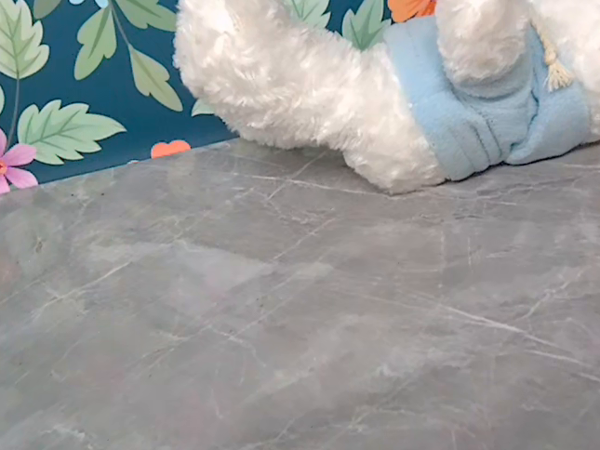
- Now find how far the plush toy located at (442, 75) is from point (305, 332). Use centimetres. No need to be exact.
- ~14cm
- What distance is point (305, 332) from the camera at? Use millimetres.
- ~313mm
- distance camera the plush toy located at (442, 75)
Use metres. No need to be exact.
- ~0.32m
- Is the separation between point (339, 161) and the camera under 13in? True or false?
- false
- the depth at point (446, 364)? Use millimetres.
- ~280mm
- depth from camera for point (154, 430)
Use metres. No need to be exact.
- ~0.29m
